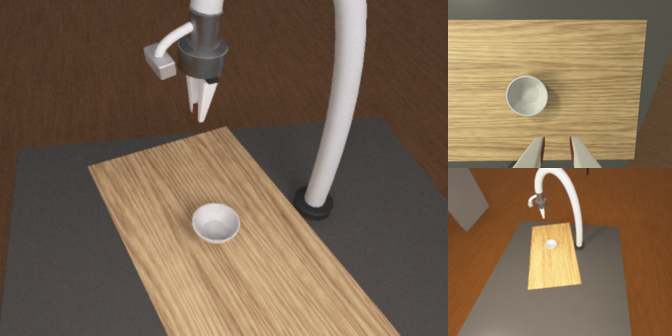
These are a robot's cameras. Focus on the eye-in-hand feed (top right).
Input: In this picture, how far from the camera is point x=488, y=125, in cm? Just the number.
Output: 39.7
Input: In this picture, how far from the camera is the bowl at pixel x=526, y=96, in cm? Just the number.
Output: 38.0
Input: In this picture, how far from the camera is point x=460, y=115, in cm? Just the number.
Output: 39.1
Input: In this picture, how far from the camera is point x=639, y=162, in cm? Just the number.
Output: 129.8
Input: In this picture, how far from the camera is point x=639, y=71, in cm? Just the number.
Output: 37.6
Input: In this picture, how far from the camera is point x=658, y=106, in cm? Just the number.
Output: 120.8
